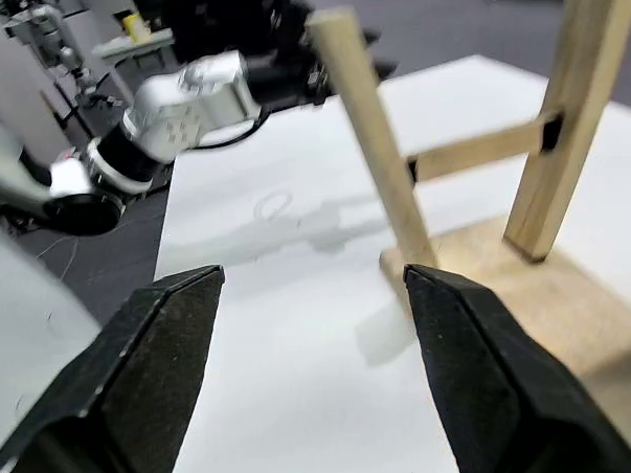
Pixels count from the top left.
### what depth is the seat board seen at (509, 278) at
Report lengths in centimeters. Number only.
25.6

### How long would a straight line from the seat board seen at (509, 278) to the leg seen at (373, 141) be? Report lengths in centimeters. Number only.
16.4

### Give the depth of the leg seen at (373, 141) relative to the camera. Report lengths in centimeters. Number only.
19.7

### Does the gap between the lens and the spot at pixel (358, 358) exceed 50 cm? Write 1 for yes and 0 for no.
0

### Estimate, in the real 3D scene, the distance from the spot at pixel (381, 145) to the spot at pixel (495, 274). Report lengths in centimeters. Number only.
15.4

### How much extra distance from the camera does the spot at pixel (216, 128) have compared with the spot at pixel (602, 63)? Report lengths in centimeters. Number only.
14.2

### How far apart, point to point, are the spot at pixel (358, 358) and the spot at pixel (216, 128)? Report lengths in centimeters. Number only.
25.4

### Is the separation between the spot at pixel (381, 145) and the camera under 10 cm? Write 1 for yes and 0 for no.
0

